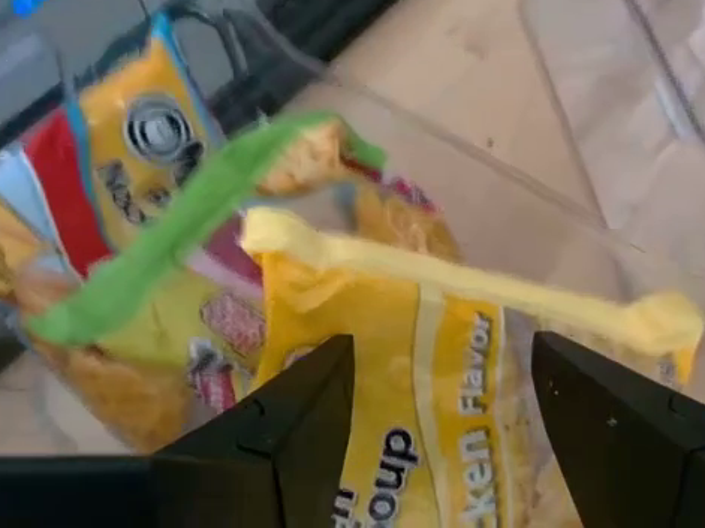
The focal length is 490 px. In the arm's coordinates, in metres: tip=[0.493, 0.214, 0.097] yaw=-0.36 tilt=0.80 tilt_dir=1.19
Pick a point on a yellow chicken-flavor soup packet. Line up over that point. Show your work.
Yellow chicken-flavor soup packet: pixel (406, 349)
Where the gripper would land: (439, 347)
Error right in the picture ≈ -0.008 m
Error up in the picture ≈ -0.001 m
Picture right, in the arm's axes = (cos(yaw), sin(yaw)) = (cos(-0.36), sin(-0.36)) = (0.936, -0.352)
Picture up, in the arm's axes = (-sin(yaw), cos(yaw)) = (0.352, 0.936)
Move = error right × picture right + error up × picture up = -0.008 × (0.936, -0.352) + (-0.001) × (0.352, 0.936) = (-0.008, 0.002) m
Goal = tip + move = (0.493, 0.214) + (-0.008, 0.002) = (0.485, 0.216) m
Distance to move = √((-0.008)² + 0.002²) = 0.008 m
Lined up to begin with (within 0.02 m)? 0.008 < 0.02, so yes
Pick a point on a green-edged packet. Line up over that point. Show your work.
Green-edged packet: pixel (168, 259)
Where the gripper would land: (439, 347)
Error right in the picture ≈ -0.068 m
Error up in the picture ≈ 0.024 m
Picture right, in the arm's axes = (cos(yaw), sin(yaw)) = (cos(-0.36), sin(-0.36)) = (0.936, -0.352)
Picture up, in the arm's axes = (-sin(yaw), cos(yaw)) = (0.352, 0.936)
Move = error right × picture right + error up × picture up = -0.068 × (0.936, -0.352) + 0.024 × (0.352, 0.936) = (-0.055, 0.046) m
Goal = tip + move = (0.493, 0.214) + (-0.055, 0.046) = (0.438, 0.260) m
Distance to move = √((-0.055)² + 0.046²) = 0.072 m
Lined up to begin with (within 0.02 m)? 0.072 ≥ 0.02, so no
